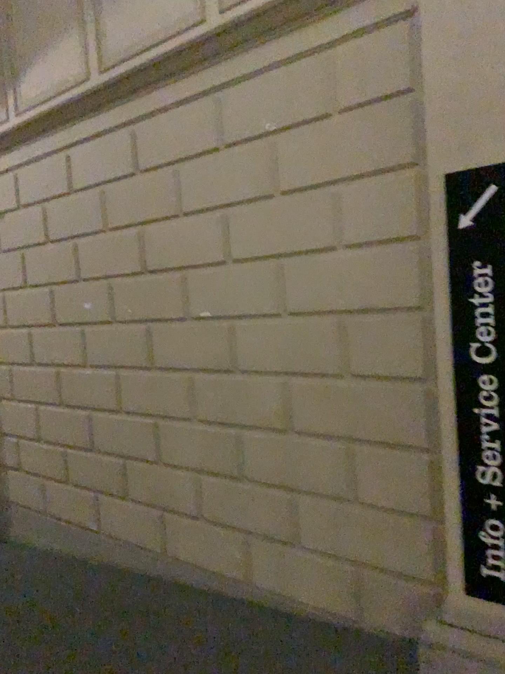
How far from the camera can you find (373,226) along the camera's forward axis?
2.31m

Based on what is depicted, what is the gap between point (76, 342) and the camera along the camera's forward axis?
3.76m

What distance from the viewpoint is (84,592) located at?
3357 mm

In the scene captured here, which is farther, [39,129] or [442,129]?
[39,129]

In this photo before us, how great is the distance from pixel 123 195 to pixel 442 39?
2.00 metres

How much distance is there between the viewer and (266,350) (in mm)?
2725

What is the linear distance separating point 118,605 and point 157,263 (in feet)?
6.32

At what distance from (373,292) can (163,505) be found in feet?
6.11

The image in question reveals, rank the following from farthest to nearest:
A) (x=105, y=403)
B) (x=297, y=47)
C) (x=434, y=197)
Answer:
(x=105, y=403), (x=297, y=47), (x=434, y=197)

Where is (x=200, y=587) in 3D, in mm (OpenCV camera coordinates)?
(-290, 1449, 3146)

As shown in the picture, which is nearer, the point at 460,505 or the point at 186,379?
the point at 460,505

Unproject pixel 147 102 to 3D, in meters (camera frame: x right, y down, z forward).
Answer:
(-0.58, -1.27, 3.14)

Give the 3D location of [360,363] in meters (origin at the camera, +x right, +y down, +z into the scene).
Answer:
(0.47, 0.14, 2.40)

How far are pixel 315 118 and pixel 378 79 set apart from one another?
12.4 inches

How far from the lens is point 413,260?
7.29 feet

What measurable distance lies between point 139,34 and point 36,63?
112cm

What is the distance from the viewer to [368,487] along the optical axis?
2422 mm

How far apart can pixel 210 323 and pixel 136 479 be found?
1.19m

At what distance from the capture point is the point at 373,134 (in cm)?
228

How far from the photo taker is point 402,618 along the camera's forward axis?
2357mm

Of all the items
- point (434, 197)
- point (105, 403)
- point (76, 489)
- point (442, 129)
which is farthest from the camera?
point (76, 489)

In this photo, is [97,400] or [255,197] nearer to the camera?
[255,197]

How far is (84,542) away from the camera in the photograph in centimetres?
389
